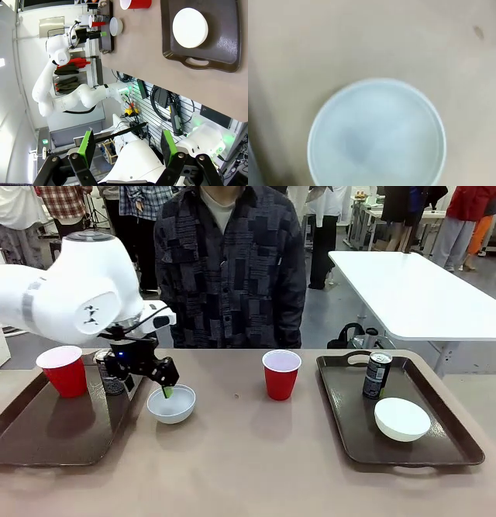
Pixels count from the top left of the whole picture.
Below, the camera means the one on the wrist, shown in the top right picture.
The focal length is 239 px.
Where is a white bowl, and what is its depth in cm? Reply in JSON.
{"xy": [376, 146], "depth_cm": 23.3}
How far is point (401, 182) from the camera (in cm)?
23.8
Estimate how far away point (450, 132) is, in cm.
23.3
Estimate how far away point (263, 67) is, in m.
0.223
